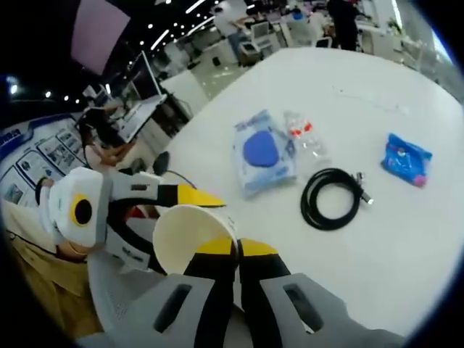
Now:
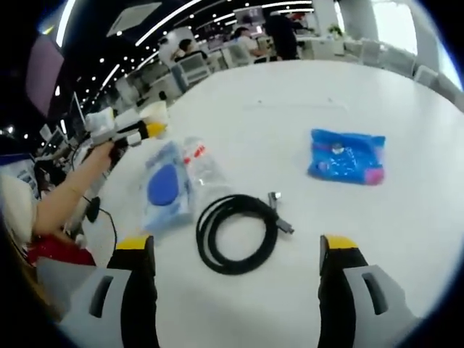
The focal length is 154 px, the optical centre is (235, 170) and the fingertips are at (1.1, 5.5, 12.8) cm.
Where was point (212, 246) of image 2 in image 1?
[313, 206]
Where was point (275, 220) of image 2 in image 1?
[361, 192]
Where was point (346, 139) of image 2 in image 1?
[408, 147]
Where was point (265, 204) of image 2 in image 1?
[355, 180]
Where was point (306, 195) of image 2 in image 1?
[378, 180]
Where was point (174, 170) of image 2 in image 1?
[270, 137]
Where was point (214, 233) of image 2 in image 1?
[315, 196]
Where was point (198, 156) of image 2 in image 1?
[308, 131]
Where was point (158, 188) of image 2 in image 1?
[255, 150]
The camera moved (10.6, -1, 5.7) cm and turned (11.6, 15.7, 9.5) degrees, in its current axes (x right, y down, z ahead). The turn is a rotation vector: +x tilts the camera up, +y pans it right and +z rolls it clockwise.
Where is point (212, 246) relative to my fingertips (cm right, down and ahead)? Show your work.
Match in image 1: (313, 206)
Lens distortion: too large to triangulate
Depth ≈ 17.9 cm
Right of the camera ≈ -2.9 cm
Down from the camera ≈ 9.7 cm
Offset = (right, down, depth) - fingertips = (-2.9, 9.7, 17.9) - (1.1, 5.5, 12.8) = (-4.0, 4.2, 5.1) cm
Between the fingers? no
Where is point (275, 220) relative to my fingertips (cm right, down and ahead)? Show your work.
Match in image 1: (361, 192)
Lens distortion: too large to triangulate
Depth ≈ 16.9 cm
Right of the camera ≈ 4.6 cm
Down from the camera ≈ 5.8 cm
Offset = (right, down, depth) - fingertips = (4.6, 5.8, 16.9) - (1.1, 5.5, 12.8) = (3.5, 0.3, 4.1) cm
Between the fingers? no
